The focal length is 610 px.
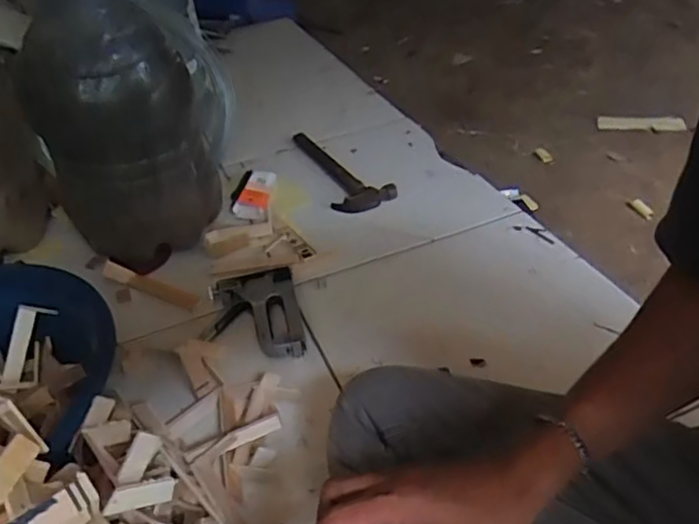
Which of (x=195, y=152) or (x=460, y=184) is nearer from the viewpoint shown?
(x=195, y=152)

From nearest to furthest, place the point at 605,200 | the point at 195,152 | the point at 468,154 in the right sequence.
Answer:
the point at 195,152 < the point at 605,200 < the point at 468,154

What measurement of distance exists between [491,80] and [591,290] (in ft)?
3.79

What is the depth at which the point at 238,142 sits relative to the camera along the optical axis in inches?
48.18

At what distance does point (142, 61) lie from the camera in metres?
0.73

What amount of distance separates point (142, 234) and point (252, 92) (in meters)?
0.56

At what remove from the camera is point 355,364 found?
0.74m

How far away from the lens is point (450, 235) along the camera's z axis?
3.052 ft

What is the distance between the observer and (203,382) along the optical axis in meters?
0.68

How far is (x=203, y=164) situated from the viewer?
0.90 metres

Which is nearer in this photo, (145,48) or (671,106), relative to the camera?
(145,48)

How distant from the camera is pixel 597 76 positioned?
1631mm

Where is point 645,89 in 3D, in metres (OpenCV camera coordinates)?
(0.754, -0.441, 1.550)

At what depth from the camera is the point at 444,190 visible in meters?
1.03

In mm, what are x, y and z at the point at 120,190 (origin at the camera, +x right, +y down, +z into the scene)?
(-307, -96, 814)

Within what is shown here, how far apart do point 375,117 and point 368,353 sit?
643 mm

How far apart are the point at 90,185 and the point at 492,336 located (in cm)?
55.5

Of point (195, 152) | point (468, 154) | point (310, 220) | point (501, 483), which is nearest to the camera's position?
point (501, 483)

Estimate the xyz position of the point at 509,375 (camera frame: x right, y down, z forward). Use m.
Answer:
(0.190, 0.135, 0.719)

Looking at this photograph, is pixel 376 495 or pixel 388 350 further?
pixel 388 350

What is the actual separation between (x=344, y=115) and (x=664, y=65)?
2.984ft

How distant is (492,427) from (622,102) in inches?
51.19

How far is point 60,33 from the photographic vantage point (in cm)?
72.1
